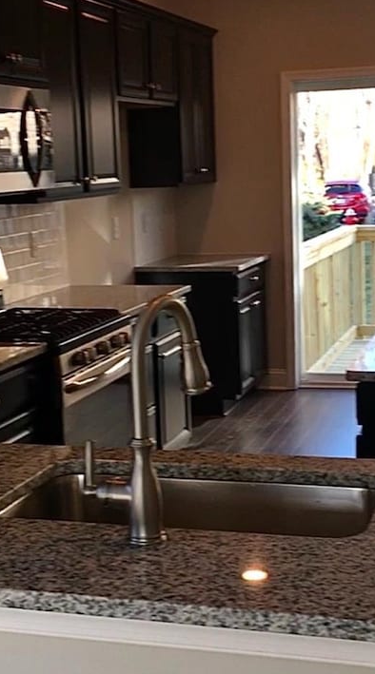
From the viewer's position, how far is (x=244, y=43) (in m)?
6.60

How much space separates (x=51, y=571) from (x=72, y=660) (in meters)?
0.12

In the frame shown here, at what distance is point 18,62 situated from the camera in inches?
153

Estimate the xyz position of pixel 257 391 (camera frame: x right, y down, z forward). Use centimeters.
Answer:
(46, 35, 679)

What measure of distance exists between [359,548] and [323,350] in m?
5.59

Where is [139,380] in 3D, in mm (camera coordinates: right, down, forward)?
(-69, 63, 1486)

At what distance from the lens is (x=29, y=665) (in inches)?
55.1

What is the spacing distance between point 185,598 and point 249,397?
17.4 ft

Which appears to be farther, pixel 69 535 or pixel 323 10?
pixel 323 10

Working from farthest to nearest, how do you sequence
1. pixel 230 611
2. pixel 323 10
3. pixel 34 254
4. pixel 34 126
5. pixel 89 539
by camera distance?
pixel 323 10 → pixel 34 254 → pixel 34 126 → pixel 89 539 → pixel 230 611

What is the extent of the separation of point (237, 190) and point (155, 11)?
4.87 ft

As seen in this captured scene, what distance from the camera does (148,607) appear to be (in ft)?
4.26

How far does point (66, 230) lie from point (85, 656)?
4.07 m

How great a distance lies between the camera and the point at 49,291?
5.08 meters

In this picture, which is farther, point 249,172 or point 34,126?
point 249,172

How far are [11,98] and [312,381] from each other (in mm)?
3562

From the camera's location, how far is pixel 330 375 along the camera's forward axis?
6855mm

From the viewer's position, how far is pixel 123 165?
6134 millimetres

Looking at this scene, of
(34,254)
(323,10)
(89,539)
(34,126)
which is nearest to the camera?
(89,539)

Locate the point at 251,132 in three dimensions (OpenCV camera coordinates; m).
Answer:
(0.41, -1.30, 6.69)

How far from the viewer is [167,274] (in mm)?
6144

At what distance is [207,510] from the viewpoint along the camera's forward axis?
1828 mm

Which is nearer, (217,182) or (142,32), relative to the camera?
(142,32)
